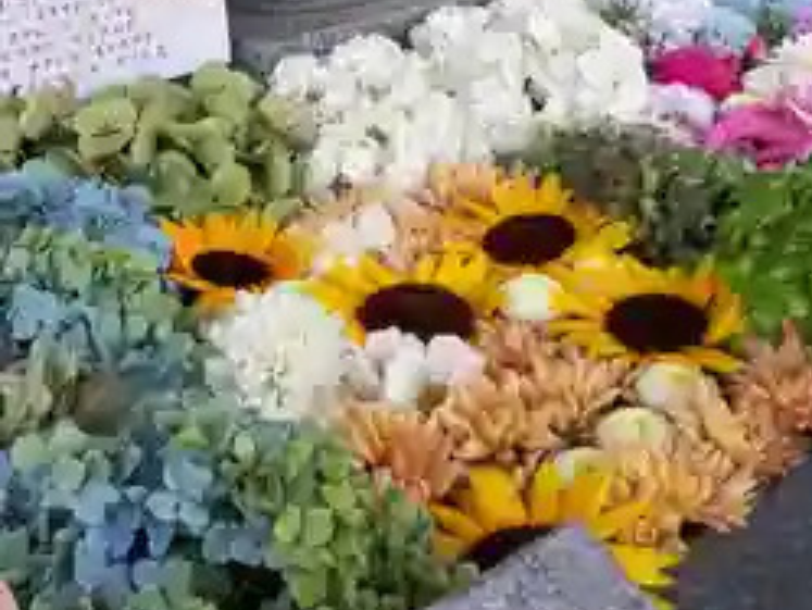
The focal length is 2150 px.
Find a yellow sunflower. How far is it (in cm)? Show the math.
Pixel: (539, 513)
Endpoints: (435, 507), (676, 556)
Span in pixels = √((676 − 435)² + (556 − 507)²) = 246 px
Real span ≈ 14.8 cm
Distance from the camera = focal length × real span ÷ span in pixels = 2150 × 14.8 ÷ 246 = 129.3 cm
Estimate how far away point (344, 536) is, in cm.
120.4
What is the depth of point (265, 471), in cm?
121.6
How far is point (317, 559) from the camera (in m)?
1.192
